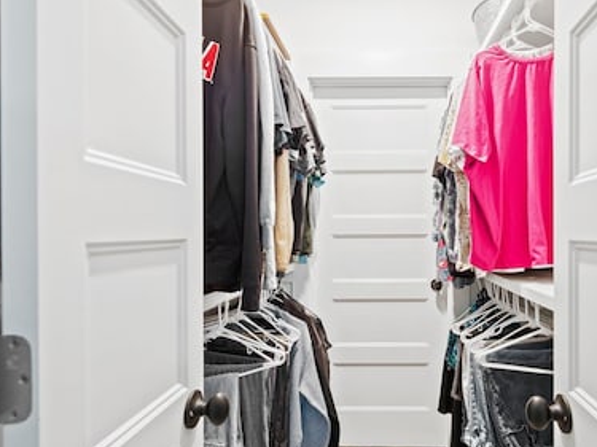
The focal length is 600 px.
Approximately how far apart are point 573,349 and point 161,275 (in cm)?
71

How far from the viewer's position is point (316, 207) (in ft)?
10.0

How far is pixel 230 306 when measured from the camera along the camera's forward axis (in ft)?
6.53

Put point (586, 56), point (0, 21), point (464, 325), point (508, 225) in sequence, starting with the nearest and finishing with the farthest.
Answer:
point (0, 21), point (586, 56), point (508, 225), point (464, 325)

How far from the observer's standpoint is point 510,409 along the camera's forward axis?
158cm

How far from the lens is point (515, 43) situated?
2027 mm

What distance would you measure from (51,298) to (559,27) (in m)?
0.96

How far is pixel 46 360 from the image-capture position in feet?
2.06

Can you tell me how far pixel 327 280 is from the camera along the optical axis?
334cm

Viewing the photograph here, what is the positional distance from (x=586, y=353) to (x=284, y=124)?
108cm

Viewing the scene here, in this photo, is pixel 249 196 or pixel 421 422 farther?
pixel 421 422

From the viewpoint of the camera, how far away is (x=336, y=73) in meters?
3.23

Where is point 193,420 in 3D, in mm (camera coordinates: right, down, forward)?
(-178, 340, 1053)

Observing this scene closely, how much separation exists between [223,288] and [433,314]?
205cm

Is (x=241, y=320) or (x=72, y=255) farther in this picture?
(x=241, y=320)

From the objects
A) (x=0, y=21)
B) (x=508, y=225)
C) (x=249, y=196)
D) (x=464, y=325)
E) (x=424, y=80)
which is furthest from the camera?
(x=424, y=80)

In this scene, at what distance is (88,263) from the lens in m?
0.72

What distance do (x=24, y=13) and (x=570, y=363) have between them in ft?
3.10

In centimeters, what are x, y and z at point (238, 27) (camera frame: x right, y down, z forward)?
(-14, -48, 151)

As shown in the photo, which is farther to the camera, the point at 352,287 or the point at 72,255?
the point at 352,287

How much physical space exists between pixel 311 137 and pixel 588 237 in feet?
5.45

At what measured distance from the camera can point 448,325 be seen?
3.20 metres

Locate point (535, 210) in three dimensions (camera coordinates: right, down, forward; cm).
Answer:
(70, -4, 170)
